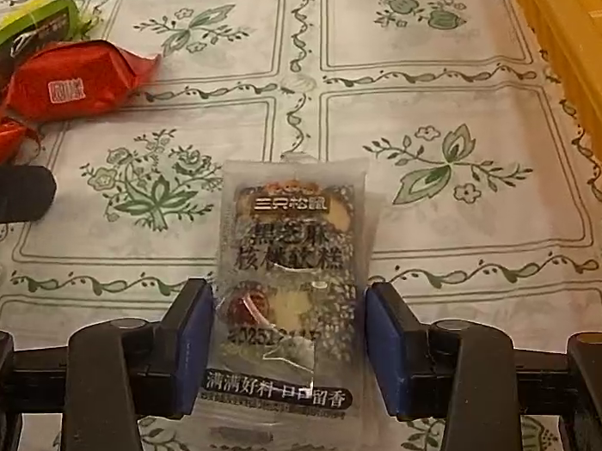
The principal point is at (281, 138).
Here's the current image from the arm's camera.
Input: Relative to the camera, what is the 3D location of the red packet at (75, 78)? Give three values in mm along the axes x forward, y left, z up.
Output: [225, 78, 24]
